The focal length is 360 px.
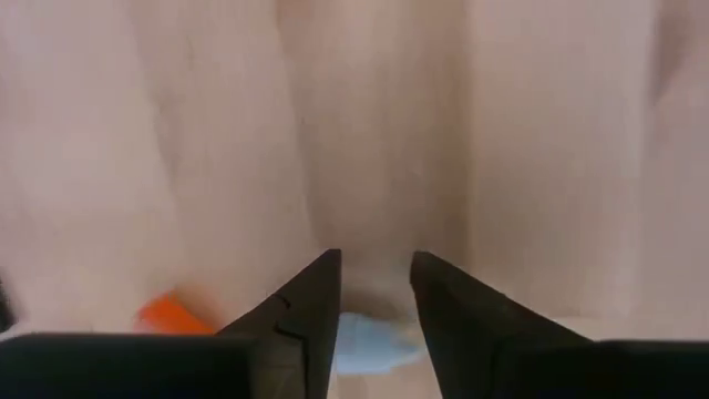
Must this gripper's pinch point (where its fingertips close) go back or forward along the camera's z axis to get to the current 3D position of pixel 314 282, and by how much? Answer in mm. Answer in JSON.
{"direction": "back", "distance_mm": 28}

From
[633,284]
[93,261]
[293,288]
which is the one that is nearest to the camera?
[293,288]

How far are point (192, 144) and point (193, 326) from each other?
2.45 inches

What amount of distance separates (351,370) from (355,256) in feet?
0.123

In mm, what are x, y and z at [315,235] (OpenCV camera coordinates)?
(-11, 10, 110)

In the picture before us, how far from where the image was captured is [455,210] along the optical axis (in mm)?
102

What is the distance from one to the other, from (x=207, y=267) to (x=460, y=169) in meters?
0.084

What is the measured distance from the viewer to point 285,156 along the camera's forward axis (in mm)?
104

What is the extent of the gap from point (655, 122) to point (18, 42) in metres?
0.178

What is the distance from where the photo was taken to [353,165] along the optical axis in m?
0.102

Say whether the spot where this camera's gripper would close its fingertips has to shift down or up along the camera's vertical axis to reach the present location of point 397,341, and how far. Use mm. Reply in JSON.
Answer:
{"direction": "down", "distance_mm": 25}

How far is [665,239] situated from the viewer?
0.314ft

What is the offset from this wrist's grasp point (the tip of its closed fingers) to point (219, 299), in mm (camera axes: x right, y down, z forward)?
(-54, 14, 10)

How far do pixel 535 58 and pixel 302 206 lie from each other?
73 millimetres

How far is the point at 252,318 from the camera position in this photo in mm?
65

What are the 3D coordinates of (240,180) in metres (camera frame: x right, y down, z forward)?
(-0.033, -0.006, 0.108)

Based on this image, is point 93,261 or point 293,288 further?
point 93,261

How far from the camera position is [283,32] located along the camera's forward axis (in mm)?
95

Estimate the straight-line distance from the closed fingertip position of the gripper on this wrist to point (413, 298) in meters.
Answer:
0.014

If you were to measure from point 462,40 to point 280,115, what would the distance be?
0.052 m

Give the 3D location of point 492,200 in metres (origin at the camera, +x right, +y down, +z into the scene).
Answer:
(0.039, 0.000, 0.099)

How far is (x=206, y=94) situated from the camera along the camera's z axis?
0.103 meters

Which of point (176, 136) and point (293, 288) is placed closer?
point (293, 288)

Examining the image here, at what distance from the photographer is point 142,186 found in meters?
0.112

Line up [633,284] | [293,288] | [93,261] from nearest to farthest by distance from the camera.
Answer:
[293,288] < [633,284] < [93,261]

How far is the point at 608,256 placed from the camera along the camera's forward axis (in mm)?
99
